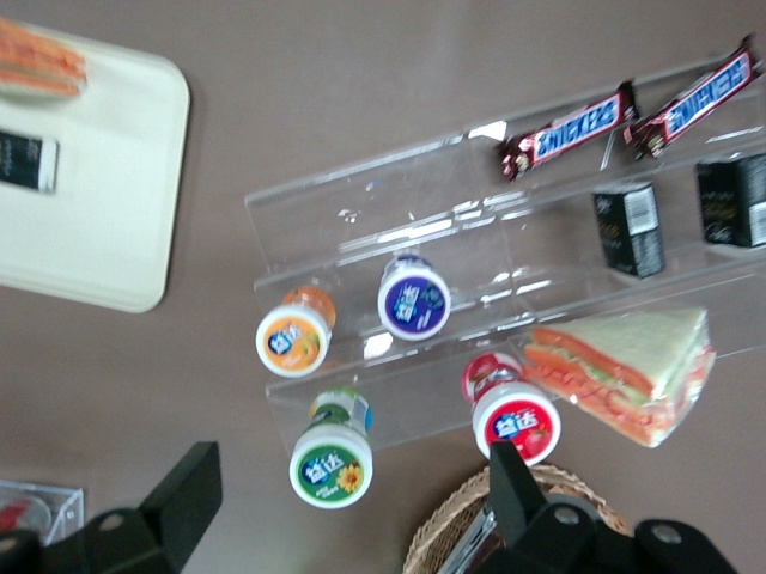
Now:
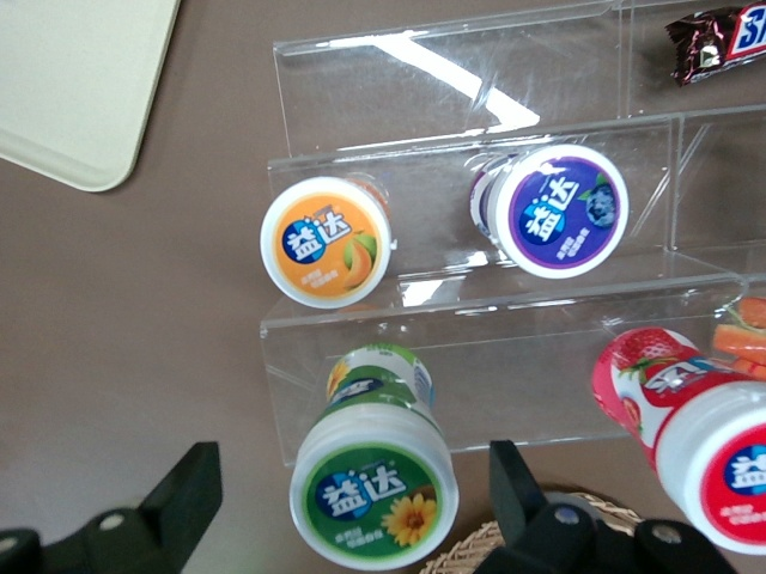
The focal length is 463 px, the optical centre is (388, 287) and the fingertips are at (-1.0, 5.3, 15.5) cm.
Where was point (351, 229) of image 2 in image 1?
[303, 333]
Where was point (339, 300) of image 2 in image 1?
[304, 371]
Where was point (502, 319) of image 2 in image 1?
[400, 364]
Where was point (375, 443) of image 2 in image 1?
[325, 444]
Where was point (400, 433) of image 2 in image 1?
[337, 437]
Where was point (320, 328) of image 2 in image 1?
[299, 385]
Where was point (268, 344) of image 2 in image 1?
[271, 399]
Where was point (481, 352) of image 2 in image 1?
[394, 383]
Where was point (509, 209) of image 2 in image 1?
[385, 307]
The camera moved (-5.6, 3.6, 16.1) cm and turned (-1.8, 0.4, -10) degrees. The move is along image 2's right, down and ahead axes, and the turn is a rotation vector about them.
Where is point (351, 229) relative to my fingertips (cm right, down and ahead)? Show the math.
In image 1: (303, 333)
Lens distortion: small
With the camera's turn undone = (303, 333) rotated by (1.8, -0.4, 10) degrees = (294, 303)
Disparity in y = 303 - 229 = 74 px
Pixels from centre = 303 - 287 = 16 px
Depth = (focal length * move down - pixels from centre * move ahead) / disparity = (463 * 3.6 - 16 * 16.1) / 74 = (1666.8 - 257.6) / 74 = 1409.2 / 74 = 19.0 cm
Right of the camera = (x - centre x) * depth / focal length = (351 - 388) * 19.0 / 463 = -1.5 cm
Down from the camera = (y - centre y) * depth / focal length = (229 - 287) * 19.0 / 463 = -2.4 cm
From the fingertips = (right, down, depth) - fingertips = (-1.5, -2.4, 19.0) - (-1.0, 5.3, 15.5) = (-0.5, -7.7, 3.5) cm
Is that point where the fingertips would close? no
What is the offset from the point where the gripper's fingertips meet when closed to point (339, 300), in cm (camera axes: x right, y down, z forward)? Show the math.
In image 1: (304, 371)
Lens distortion: small
With the camera's turn undone = (304, 371) rotated by (1.8, -0.4, 10) degrees = (289, 340)
Disparity in x = 289 - 339 = -50 px
Pixels from centre = 289 - 388 = -99 px
Depth = (focal length * move right - pixels from centre * move ahead) / disparity = (463 * (-5.6) - (-99) * 16.1) / (-50) = (-2592.8 - (-1593.9)) / (-50) = -998.9 / (-50) = 20.0 cm
Right of the camera = (x - centre x) * depth / focal length = (339 - 388) * 20.0 / 463 = -2.1 cm
Down from the camera = (y - centre y) * depth / focal length = (300 - 287) * 20.0 / 463 = 0.6 cm
From the fingertips = (right, down, depth) - fingertips = (-2.1, 0.6, 20.0) - (-1.0, 5.3, 15.5) = (-1.1, -4.7, 4.5) cm
Is that point where the fingertips would close? no
